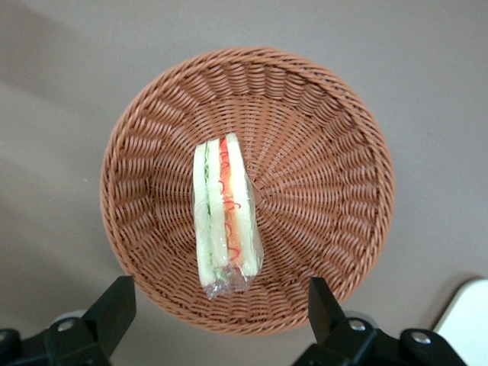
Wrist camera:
Which is closest to the pincers, the sandwich at pixel (224, 213) or the cream tray at pixel (469, 320)?
Answer: The sandwich.
Report the depth value at the reddish-brown wicker basket at pixel (320, 152). I need it in cm.
Answer: 32.7 centimetres.
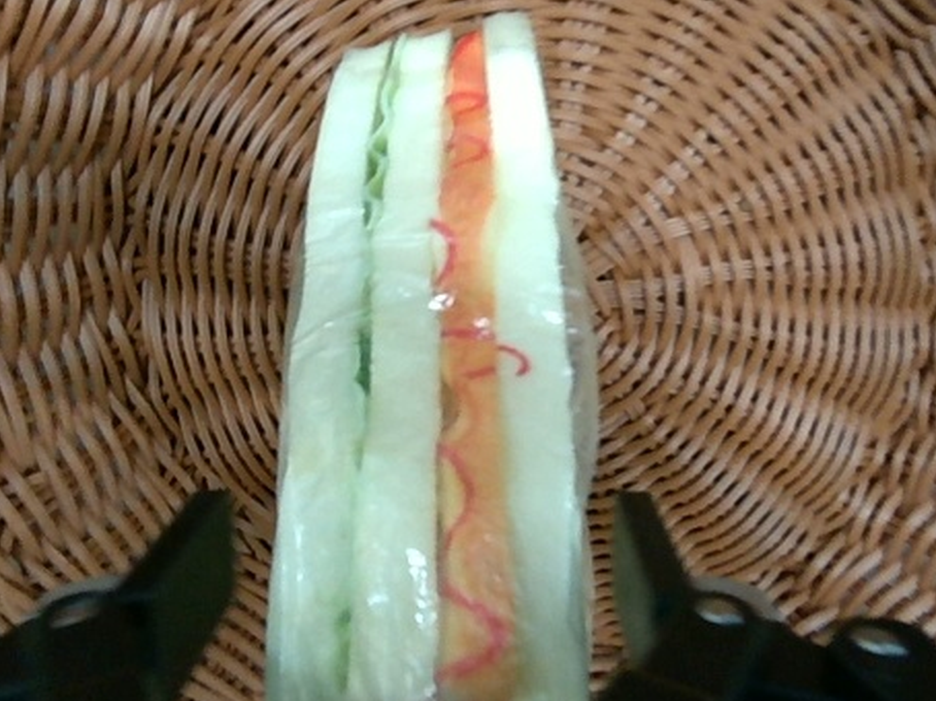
Report the depth value at the basket at pixel (813, 170). I need it in cm.
Answer: 20.5 centimetres.
